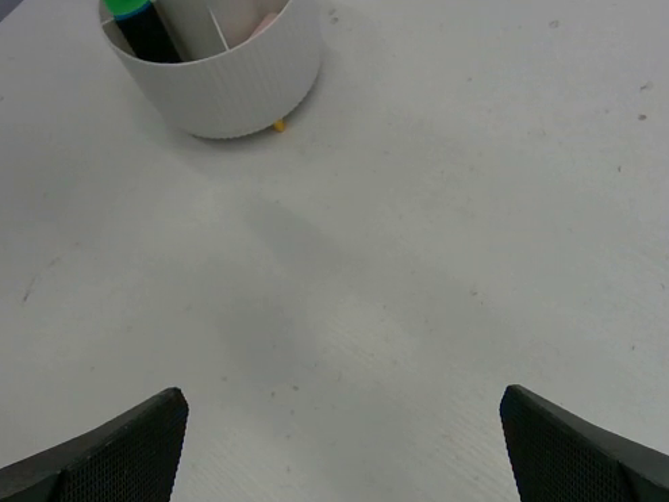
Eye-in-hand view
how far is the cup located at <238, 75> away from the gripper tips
28.0 centimetres
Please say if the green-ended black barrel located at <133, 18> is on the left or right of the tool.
Left
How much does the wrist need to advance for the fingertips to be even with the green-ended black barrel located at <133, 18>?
29.3 centimetres
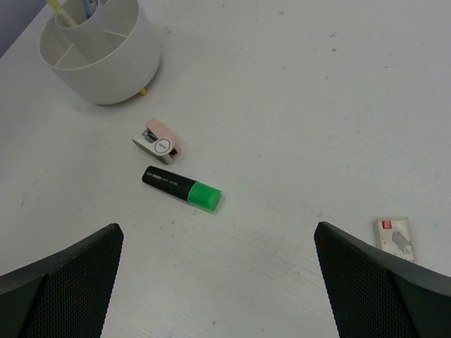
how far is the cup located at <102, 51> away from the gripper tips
37.5 centimetres
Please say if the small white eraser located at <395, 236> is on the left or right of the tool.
Right
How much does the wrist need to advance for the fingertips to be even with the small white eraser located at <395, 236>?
8.1 centimetres
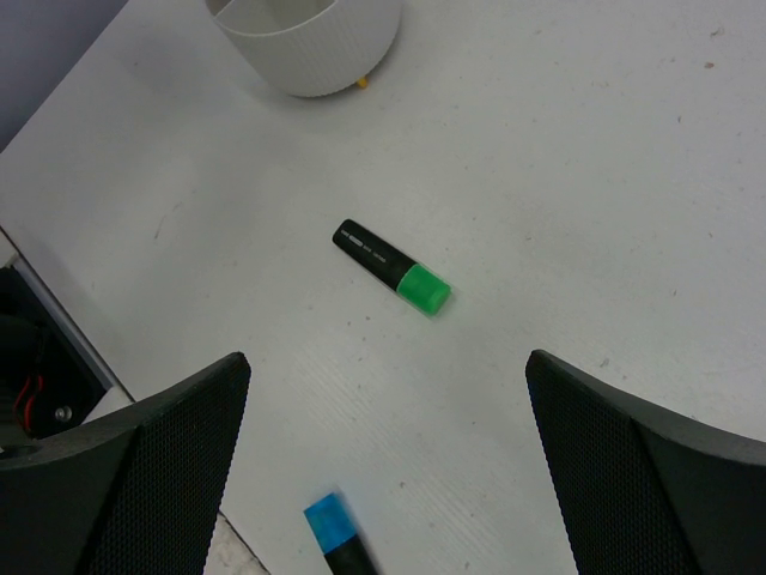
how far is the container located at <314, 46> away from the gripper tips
29.1 centimetres
